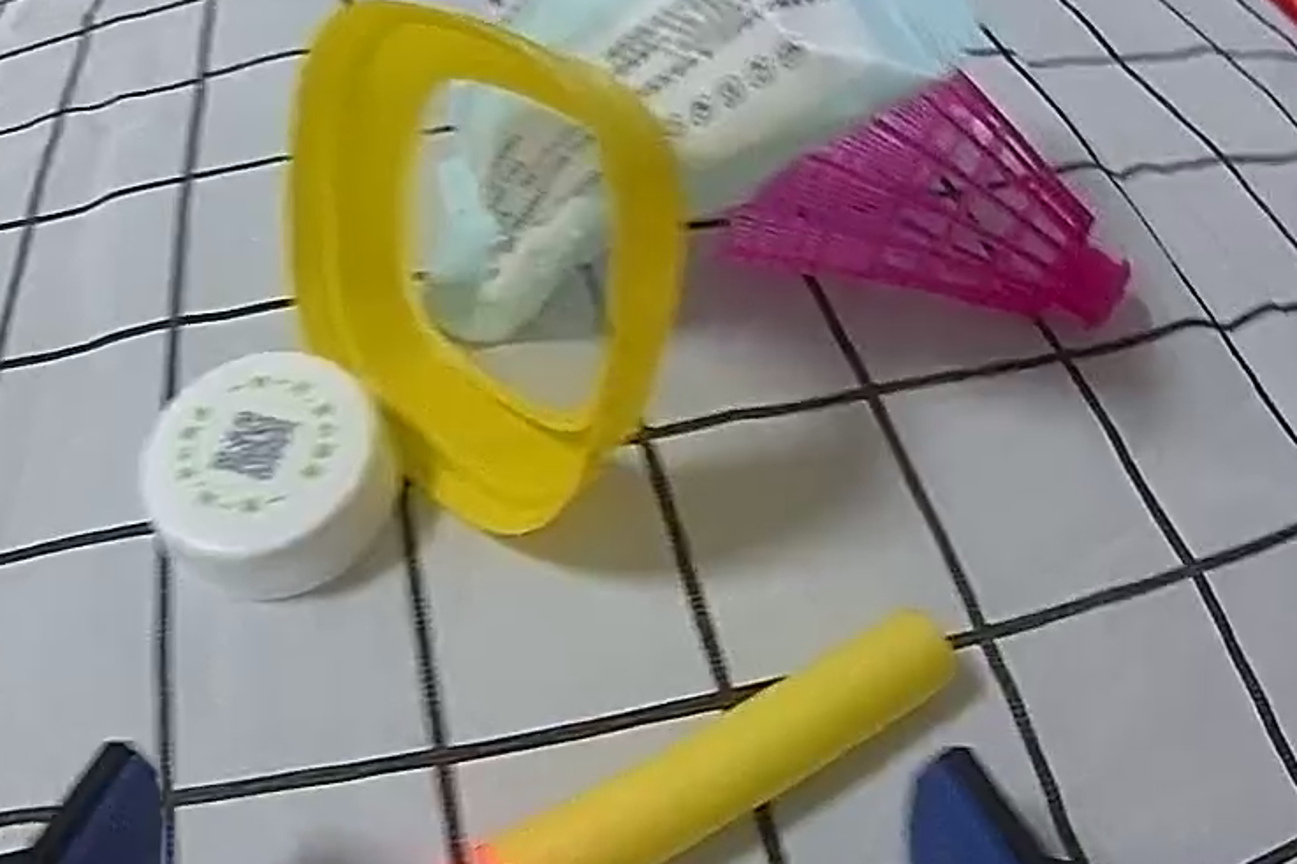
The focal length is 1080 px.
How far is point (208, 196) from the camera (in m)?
0.217
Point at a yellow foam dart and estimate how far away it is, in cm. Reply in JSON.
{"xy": [710, 780], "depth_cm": 12.3}
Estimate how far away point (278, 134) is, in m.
0.229
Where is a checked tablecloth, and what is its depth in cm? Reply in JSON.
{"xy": [190, 32], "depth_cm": 26.7}
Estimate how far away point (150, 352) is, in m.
0.189
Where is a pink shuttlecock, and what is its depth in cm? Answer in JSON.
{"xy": [930, 190], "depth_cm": 17.6}
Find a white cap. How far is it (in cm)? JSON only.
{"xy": [273, 475], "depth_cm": 15.3}
